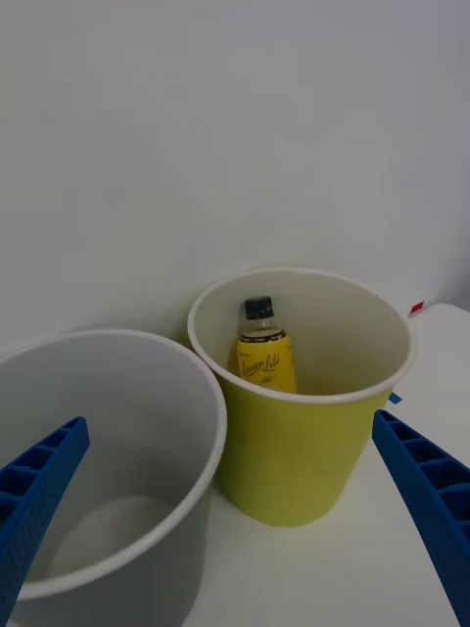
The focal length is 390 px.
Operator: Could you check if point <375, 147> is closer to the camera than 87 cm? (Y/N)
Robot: Y
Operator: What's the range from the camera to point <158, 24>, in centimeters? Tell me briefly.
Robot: I'd say 28.2 cm.
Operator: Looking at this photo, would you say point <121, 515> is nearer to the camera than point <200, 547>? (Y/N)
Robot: N
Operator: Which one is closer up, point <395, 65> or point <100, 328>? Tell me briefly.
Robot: Point <100, 328> sits closer.
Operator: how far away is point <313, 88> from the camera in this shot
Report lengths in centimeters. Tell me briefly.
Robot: That's 39.0 cm.
